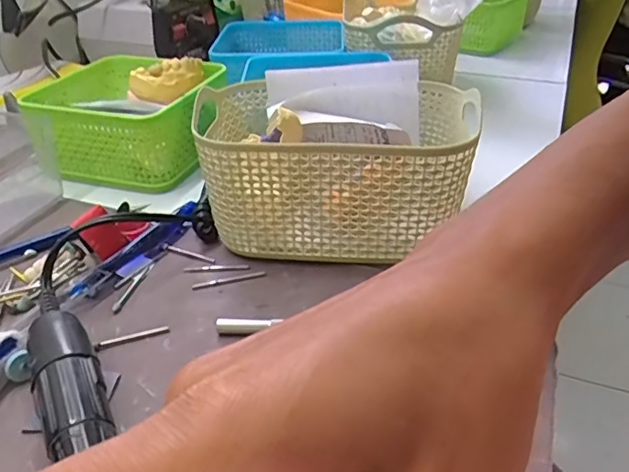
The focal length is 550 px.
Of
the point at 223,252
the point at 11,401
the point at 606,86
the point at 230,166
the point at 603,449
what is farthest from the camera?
the point at 606,86

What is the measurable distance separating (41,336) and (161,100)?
255mm

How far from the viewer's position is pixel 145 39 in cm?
61.8

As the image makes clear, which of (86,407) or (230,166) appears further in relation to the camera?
(230,166)

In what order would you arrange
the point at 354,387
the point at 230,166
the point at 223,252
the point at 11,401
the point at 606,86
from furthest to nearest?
the point at 606,86
the point at 223,252
the point at 230,166
the point at 11,401
the point at 354,387

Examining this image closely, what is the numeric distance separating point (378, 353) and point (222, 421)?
0.114 ft

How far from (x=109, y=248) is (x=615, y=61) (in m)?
2.09

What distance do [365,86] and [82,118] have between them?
21.3 centimetres

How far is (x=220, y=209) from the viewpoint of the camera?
33.8 centimetres

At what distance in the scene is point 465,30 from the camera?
2.287 ft

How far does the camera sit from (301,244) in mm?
335

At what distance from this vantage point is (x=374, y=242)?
0.33m

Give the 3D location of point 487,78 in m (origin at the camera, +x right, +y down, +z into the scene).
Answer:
(0.201, -0.183, 0.645)

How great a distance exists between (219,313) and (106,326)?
6.2 centimetres

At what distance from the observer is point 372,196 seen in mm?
310

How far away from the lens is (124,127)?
1.334 ft

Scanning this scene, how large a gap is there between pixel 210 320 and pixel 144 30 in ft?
1.42

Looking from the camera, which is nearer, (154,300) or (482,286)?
(482,286)

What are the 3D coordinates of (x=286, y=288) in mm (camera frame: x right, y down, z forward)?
(-16, 31, 328)

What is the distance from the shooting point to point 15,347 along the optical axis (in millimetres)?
271

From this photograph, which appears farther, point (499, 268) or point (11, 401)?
point (11, 401)

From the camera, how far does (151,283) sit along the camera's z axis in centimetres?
33.5

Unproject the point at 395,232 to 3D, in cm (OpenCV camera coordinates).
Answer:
(4.7, -0.2, 32.3)
